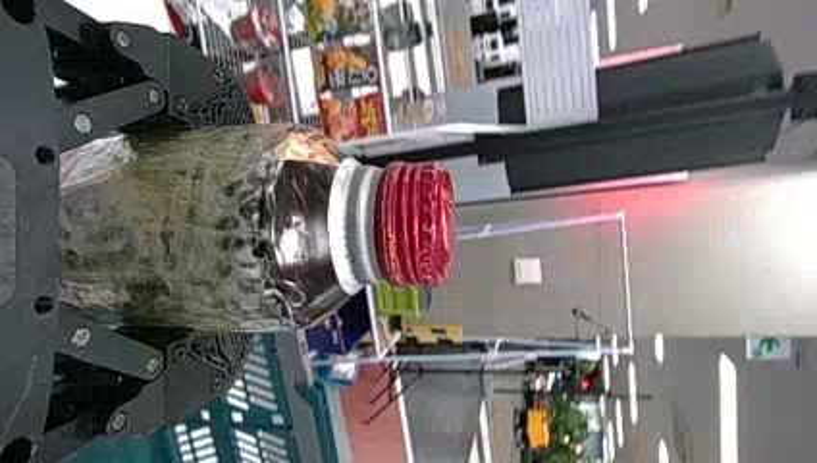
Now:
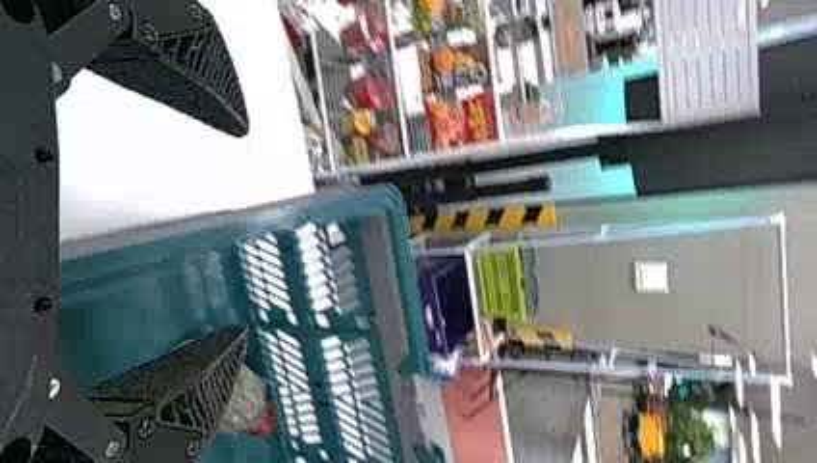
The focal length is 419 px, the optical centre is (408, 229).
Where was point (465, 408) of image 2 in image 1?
[365, 414]
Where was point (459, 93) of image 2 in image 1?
[352, 93]
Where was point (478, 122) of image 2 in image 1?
[370, 120]
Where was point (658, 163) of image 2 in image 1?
[526, 162]
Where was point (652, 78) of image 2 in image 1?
[519, 87]
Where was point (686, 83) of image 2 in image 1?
[545, 93]
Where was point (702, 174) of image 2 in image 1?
[560, 171]
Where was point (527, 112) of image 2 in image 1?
[413, 111]
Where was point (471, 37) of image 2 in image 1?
[362, 41]
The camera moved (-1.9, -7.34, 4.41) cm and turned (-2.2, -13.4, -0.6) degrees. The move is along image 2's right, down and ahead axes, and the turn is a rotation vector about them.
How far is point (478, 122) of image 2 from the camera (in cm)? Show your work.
Match in image 1: (370, 120)
Lens distortion: small
Corrected for the turn = (370, 120) rotated by (2.2, 13.4, 0.6) degrees = (470, 102)
Disparity in y = 102 - 122 = -20 px
Pixels from centre = 102 - 229 = -127 px
Depth = (focal length × move down - pixels from centre × move ahead) / disparity = (419 × (-7.34) - (-127) × 4.41) / (-20) = (-3075.46 - (-560.07)) / (-20) = -2515.39 / (-20) = 125.8 cm
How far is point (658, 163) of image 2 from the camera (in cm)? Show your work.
Match in image 1: (526, 162)
Lens distortion: small
Corrected for the turn = (526, 162) rotated by (2.2, 13.4, 0.6) degrees = (644, 139)
Disparity in y = 139 - 163 = -24 px
Pixels from centre = 139 - 229 = -90 px
Depth = (focal length × move down - pixels from centre × move ahead) / disparity = (419 × (-7.34) - (-90) × 4.41) / (-24) = (-3075.46 - (-396.9)) / (-24) = -2678.56 / (-24) = 111.6 cm
